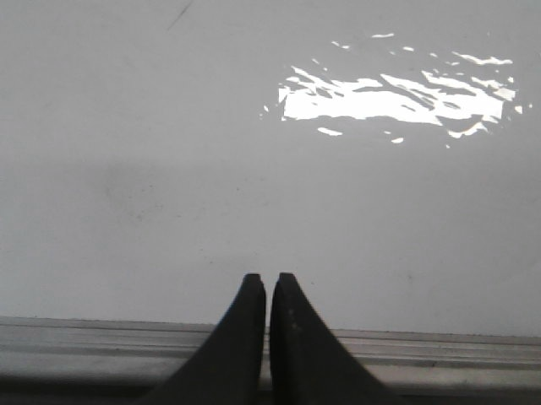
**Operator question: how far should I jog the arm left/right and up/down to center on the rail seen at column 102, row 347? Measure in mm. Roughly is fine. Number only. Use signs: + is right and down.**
-58, +32

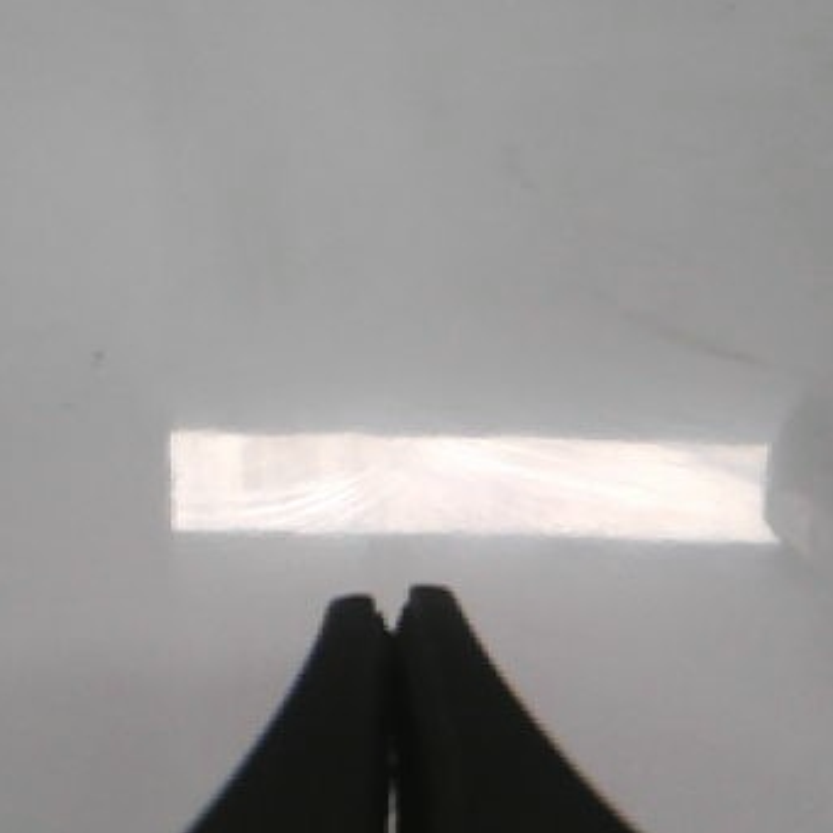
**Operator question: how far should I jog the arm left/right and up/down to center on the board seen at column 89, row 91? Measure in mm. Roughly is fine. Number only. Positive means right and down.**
-67, -32

